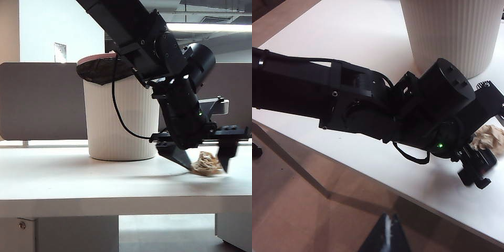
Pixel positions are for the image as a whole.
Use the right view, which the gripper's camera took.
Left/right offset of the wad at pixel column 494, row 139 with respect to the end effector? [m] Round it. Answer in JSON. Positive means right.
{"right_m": 0.15}
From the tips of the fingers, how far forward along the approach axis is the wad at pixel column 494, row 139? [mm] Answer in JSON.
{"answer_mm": 283}
